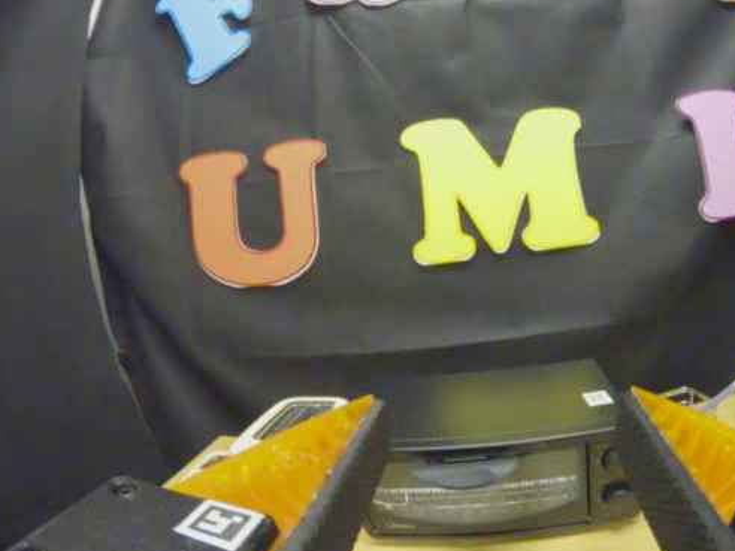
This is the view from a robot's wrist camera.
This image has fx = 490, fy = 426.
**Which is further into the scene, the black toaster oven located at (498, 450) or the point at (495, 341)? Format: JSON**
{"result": "point at (495, 341)"}

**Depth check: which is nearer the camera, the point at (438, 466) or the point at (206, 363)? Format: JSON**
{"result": "point at (438, 466)"}

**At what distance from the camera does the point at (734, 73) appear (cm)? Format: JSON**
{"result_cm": 72.9}

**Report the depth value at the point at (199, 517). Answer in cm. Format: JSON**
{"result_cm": 7.9}

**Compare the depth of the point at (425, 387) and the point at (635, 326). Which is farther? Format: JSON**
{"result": "point at (635, 326)"}

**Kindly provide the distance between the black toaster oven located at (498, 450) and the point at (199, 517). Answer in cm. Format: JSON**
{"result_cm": 43.4}

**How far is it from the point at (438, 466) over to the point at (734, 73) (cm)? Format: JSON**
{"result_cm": 102.4}

